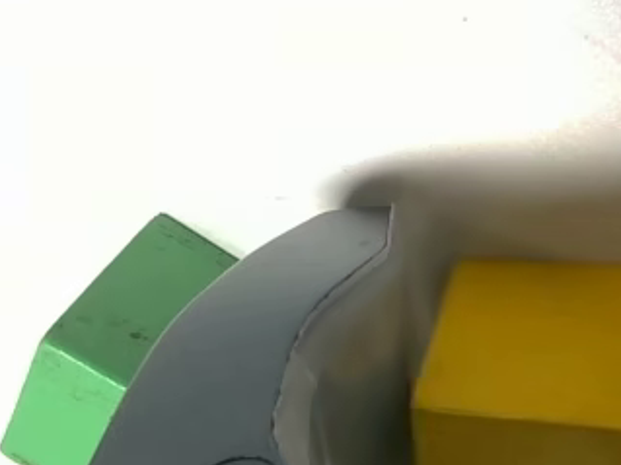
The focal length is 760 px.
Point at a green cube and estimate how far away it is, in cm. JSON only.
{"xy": [88, 357], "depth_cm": 12.6}
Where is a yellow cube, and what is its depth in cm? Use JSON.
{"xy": [555, 390], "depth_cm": 10.9}
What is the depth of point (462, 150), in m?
0.13
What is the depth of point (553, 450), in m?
0.11
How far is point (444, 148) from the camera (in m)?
0.13
